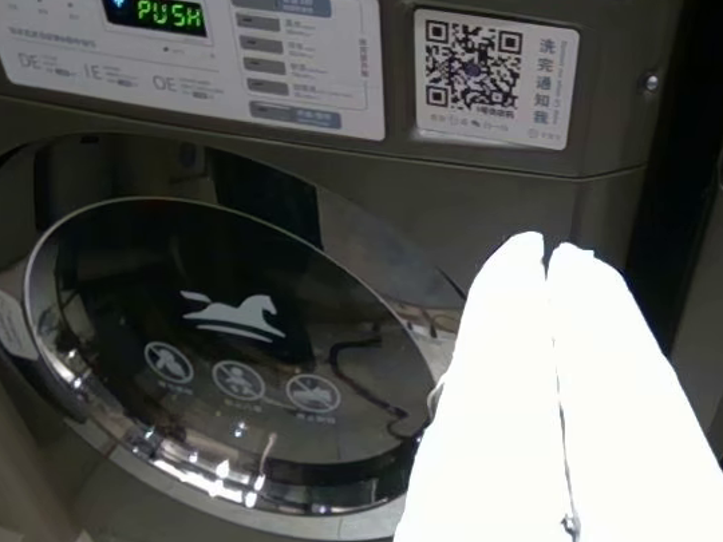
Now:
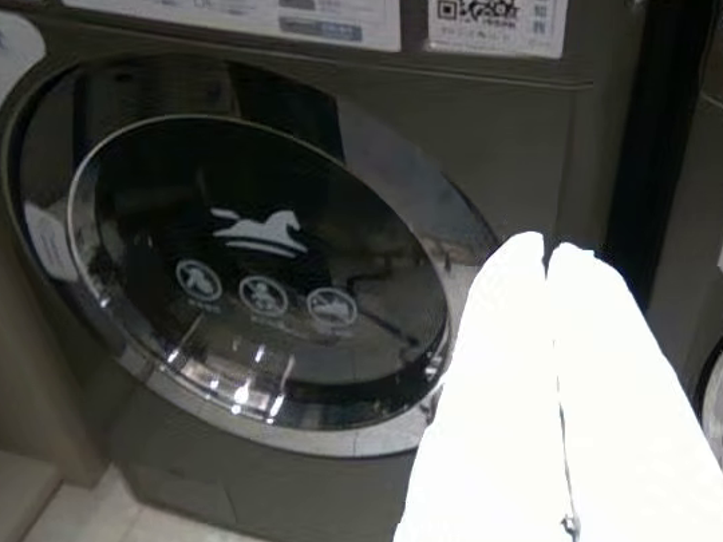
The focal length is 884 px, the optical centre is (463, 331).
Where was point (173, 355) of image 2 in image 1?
[147, 433]
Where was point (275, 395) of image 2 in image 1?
[255, 475]
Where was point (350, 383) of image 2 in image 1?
[335, 463]
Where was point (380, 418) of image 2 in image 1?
[368, 503]
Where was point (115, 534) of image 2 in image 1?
out of view
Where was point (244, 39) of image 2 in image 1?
[210, 123]
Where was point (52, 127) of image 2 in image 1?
[10, 203]
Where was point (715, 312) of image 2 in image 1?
out of view
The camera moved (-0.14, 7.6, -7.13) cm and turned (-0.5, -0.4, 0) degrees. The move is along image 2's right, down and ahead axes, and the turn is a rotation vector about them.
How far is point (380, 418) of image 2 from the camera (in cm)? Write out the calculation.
Same point in image 1: (368, 503)
Lens distortion: small
Without the rotation = (368, 503) rotated by (0.5, 0.4, 0) degrees = (374, 495)
Disparity in y = 495 - 418 = 77 px
Pixels from centre = 495 - 331 = 164 px
Depth = (focal length × move down - pixels from centre × move ahead) / disparity = (884 × 7.6 - 164 × (-7.13)) / 77 = (6718.4 - (-1169.32)) / 77 = 7887.72 / 77 = 102.4 cm
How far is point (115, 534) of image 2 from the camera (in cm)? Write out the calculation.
Same point in image 1: out of view, so can't triangulate
Depth ≈ 134.7 cm
